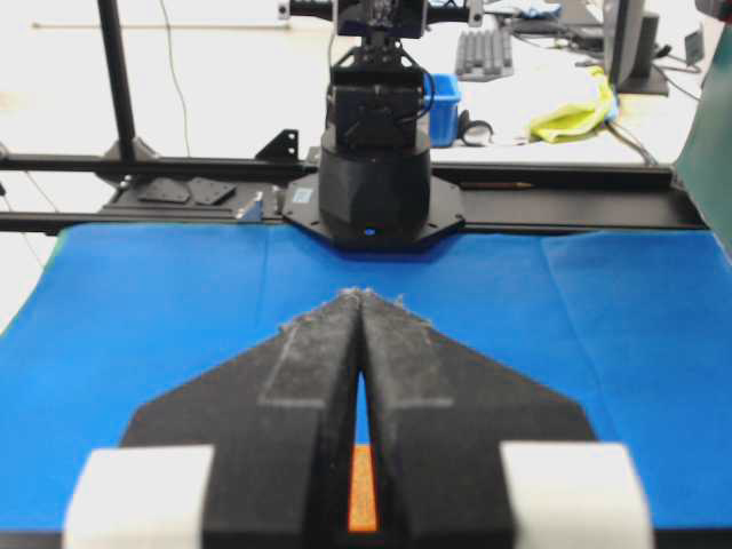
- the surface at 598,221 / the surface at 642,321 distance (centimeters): 16.7
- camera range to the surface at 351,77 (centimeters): 60.8
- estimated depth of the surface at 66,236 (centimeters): 74.5
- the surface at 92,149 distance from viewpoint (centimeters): 104.4
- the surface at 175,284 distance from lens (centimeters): 67.5
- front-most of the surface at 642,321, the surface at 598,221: surface at 642,321
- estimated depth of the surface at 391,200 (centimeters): 68.2
